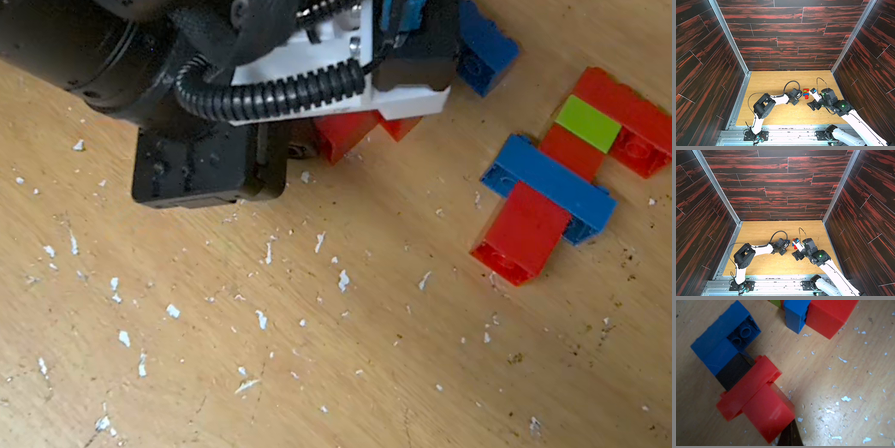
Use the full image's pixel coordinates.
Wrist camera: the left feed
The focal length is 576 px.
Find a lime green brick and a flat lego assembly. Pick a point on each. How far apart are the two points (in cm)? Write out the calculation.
Lime green brick: at (587, 121), depth ≈ 31.1 cm
Flat lego assembly: at (548, 184), depth ≈ 30.1 cm
Gap in the image plane ≈ 4.0 cm
Depth gap = 31.1 - 30.1 = 1.0 cm
Straight-line distance = sqrt(gap in the image plane^2 + depth gap^2) = sqrt(4.0^2 + 1.0^2) = 4.1 cm
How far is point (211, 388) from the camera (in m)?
0.309
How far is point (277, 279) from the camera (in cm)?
32.4
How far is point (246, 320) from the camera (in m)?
0.318
